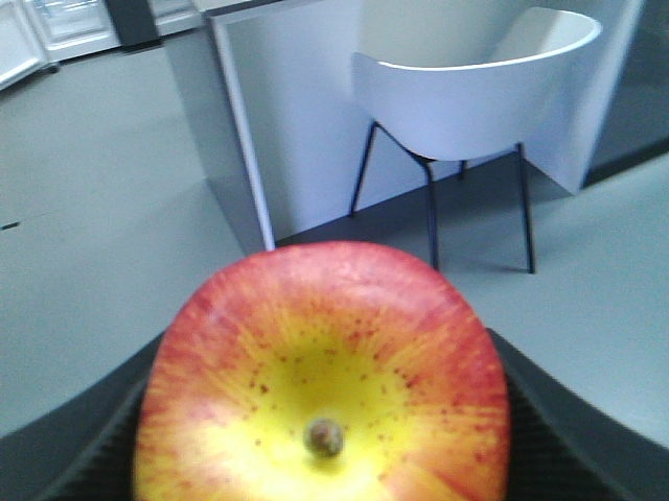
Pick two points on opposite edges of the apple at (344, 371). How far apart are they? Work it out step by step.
Actual size ≈ 6.2 cm
Endpoints: (152, 371), (503, 371)
Size in pixels = 503 - 152 = 351 px
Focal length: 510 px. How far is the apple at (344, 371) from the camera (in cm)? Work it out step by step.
Distance = focal length × actual size / size in pixels = 510 × 6.2 / 351 = 9.0 cm
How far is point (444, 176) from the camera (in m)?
1.985
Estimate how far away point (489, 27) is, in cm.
150.1
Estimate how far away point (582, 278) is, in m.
1.611
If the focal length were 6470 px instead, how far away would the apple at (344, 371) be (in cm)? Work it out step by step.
Distance = focal length × actual size / size in pixels = 6470 × 6.2 / 351 = 114.3 cm
